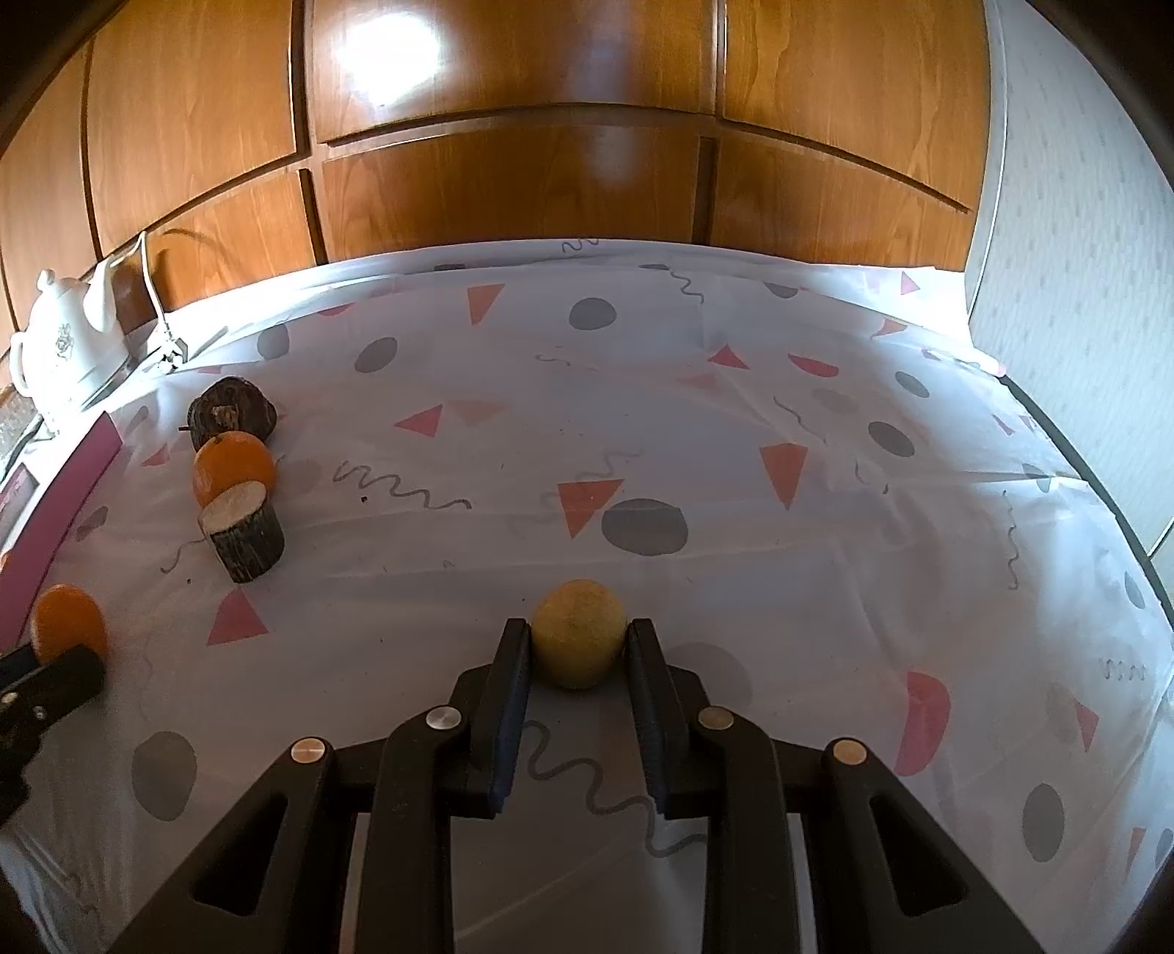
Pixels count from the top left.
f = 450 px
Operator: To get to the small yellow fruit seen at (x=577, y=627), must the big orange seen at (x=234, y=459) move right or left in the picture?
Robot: right
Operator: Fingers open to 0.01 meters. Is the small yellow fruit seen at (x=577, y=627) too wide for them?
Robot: yes
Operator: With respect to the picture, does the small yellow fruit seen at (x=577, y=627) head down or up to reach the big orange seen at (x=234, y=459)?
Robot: up
